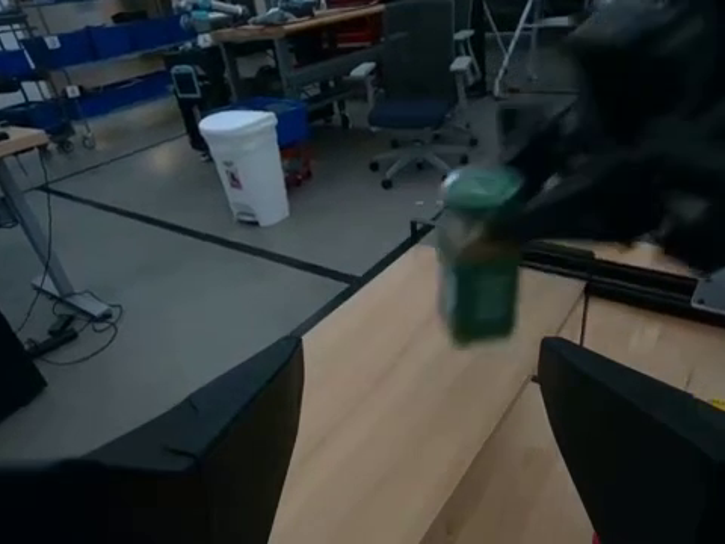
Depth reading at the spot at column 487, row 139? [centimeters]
361 centimeters
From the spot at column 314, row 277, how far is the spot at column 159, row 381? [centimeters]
82 centimeters
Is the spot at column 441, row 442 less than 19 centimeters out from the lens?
no
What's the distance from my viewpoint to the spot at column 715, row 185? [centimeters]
22 centimeters
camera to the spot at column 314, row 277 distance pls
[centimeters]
234 centimeters
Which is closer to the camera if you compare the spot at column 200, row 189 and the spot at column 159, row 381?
the spot at column 159, row 381
